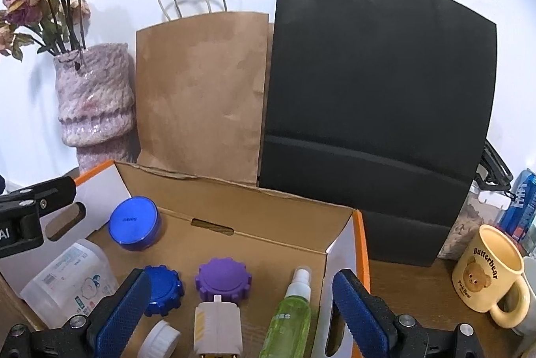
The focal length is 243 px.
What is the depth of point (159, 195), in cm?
30.9
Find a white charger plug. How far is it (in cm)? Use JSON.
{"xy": [217, 329], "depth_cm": 14.7}
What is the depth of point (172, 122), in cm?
30.1
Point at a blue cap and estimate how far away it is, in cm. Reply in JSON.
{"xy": [161, 289], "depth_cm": 19.7}
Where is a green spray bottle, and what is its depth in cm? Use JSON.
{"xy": [281, 341], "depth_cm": 15.8}
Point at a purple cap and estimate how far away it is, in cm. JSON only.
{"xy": [223, 280], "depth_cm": 21.3}
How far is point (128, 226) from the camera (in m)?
0.253
